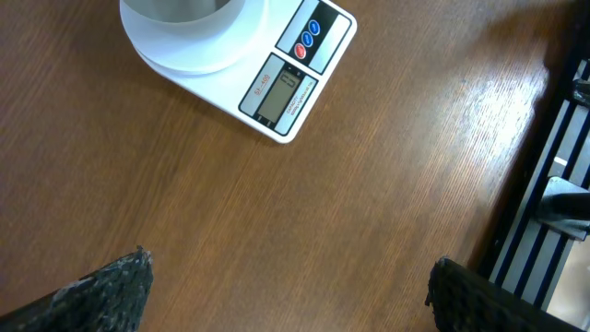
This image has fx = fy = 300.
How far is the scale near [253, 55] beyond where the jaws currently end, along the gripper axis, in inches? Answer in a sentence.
Along where the gripper points, the separation between its tips and the scale near [253, 55] is 9.6in.
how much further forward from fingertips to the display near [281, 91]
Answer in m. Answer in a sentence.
Moving straight along its axis, the tool tip reaches the level of the display near [281, 91] after 0.230m.
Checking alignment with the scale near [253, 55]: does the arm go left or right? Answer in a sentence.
To line up with the scale near [253, 55], the gripper must shift left.
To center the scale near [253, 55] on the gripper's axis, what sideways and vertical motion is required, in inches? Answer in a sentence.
The alignment correction needed for the scale near [253, 55] in the gripper's frame is 1.7in left and 1.6in up.
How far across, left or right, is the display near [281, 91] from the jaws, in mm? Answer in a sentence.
The off-center distance of the display near [281, 91] from the gripper centerline is 14mm left.
